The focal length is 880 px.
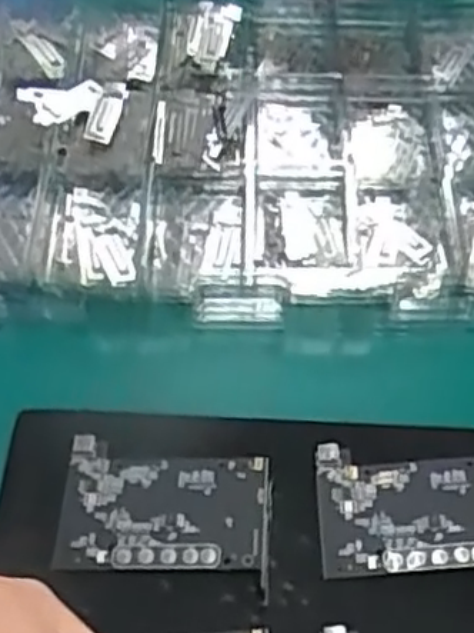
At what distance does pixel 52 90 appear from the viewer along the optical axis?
51.3 cm

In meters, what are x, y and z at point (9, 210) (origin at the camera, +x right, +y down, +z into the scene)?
(-0.121, -0.056, 0.481)

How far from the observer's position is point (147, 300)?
43.9cm

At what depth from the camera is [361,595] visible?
1.128ft

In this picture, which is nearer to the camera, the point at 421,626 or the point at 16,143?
the point at 421,626

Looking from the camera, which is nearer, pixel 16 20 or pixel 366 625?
pixel 366 625

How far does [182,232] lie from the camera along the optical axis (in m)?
0.47

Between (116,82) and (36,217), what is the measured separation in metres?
0.10

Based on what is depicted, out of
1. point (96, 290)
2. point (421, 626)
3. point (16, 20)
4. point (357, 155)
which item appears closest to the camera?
point (421, 626)

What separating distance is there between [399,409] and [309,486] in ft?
0.20

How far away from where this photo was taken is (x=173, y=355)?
0.44m

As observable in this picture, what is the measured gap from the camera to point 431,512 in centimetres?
35.7

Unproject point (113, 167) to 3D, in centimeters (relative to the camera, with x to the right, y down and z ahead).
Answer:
(-6.8, -8.2, 49.5)

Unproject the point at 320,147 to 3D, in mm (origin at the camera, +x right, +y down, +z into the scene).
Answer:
(48, -96, 503)

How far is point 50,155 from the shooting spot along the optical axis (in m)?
0.50

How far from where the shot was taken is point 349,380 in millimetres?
414

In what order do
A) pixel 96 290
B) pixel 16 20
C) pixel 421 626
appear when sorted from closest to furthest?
1. pixel 421 626
2. pixel 96 290
3. pixel 16 20

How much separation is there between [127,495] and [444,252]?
208mm

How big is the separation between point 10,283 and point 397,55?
278 millimetres

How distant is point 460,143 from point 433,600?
0.27 metres

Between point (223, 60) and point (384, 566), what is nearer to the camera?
point (384, 566)

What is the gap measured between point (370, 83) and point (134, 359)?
0.23 m

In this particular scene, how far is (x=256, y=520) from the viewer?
35.3cm
